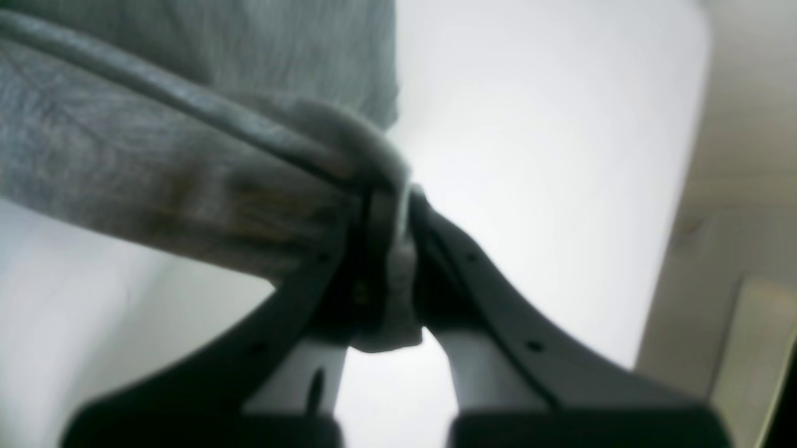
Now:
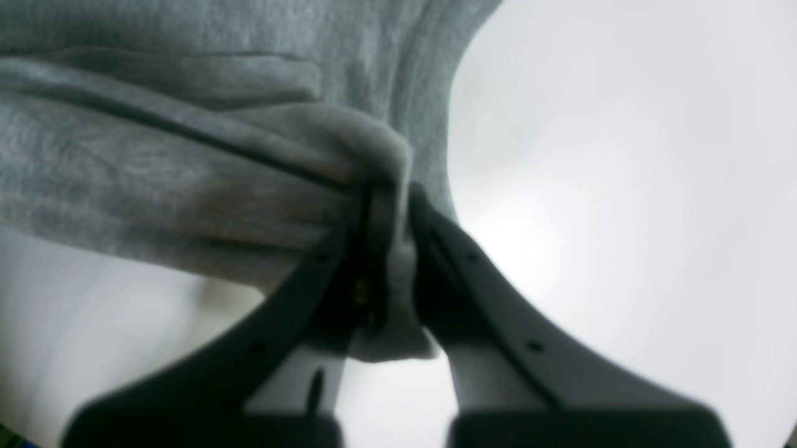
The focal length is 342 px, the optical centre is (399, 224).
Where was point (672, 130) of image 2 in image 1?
[481, 210]
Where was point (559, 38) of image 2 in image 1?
[408, 150]
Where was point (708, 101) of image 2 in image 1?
[501, 192]
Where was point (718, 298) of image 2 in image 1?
hidden
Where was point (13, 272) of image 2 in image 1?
out of view
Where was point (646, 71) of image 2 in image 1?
[462, 173]
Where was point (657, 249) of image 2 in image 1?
hidden
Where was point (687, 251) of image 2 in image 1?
hidden
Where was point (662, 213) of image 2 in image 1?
hidden
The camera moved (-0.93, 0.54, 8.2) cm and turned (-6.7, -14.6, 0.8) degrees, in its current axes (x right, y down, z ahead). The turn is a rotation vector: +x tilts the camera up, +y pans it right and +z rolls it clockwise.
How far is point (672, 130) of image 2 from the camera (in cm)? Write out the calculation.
In image 1: (481, 210)
Lens distortion: small
Corrected for the turn = (481, 210) rotated by (6.7, 14.6, -0.8) degrees = (583, 164)
Disparity in x = 583 - 672 = -89 px
Pixels from centre = 583 - 399 = 184 px
Depth = (focal length * move right - pixels from centre * move ahead) / disparity = (342 * (-0.93) - 184 * 8.2) / (-89) = (-318.06 - 1508.8) / (-89) = -1826.86 / (-89) = 20.5 cm
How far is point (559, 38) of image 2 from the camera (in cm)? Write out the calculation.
In image 1: (408, 150)
Lens distortion: small
Corrected for the turn = (408, 150) rotated by (6.7, 14.6, -0.8) degrees = (498, 102)
Disparity in y = 102 - 38 = 64 px
Pixels from centre = 102 - 224 = -122 px
Depth = (focal length * move down - pixels from centre * move ahead) / disparity = (342 * 0.54 - (-122) * 8.2) / 64 = (184.68 - (-1000.4)) / 64 = 1185.08 / 64 = 18.5 cm
